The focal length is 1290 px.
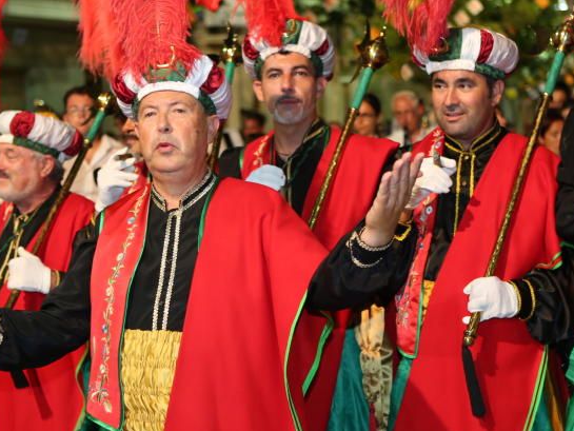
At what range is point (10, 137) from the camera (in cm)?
586

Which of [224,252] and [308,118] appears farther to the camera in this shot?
[308,118]

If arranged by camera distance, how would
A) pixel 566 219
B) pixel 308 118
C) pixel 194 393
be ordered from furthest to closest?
pixel 308 118 → pixel 566 219 → pixel 194 393

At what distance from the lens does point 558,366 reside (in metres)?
5.15

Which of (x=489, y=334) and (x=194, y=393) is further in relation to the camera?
(x=489, y=334)

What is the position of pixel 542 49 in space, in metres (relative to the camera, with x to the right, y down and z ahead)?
(1.07, -0.70, 5.37)

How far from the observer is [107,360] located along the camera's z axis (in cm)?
414

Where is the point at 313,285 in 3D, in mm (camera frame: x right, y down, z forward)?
(79, 209, 3874)

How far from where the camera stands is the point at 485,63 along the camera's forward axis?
5.21 metres

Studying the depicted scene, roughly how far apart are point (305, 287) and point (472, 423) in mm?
1364

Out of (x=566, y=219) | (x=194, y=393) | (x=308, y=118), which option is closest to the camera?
(x=194, y=393)

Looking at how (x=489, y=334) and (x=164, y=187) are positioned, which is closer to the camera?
(x=164, y=187)

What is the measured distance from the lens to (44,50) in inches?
719

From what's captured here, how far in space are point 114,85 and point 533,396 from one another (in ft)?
6.45

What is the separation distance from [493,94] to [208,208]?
1.69 meters

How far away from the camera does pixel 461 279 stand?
498cm

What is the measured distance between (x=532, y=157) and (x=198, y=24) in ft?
32.2

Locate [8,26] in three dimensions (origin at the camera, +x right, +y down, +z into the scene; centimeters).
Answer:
(-384, -261, 1775)

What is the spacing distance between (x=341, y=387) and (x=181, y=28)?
1.92 metres

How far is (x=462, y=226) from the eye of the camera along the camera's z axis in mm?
5074

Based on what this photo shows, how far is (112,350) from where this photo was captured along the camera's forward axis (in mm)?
4121

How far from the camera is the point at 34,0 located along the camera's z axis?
58.1 feet

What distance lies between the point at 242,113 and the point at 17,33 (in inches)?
159
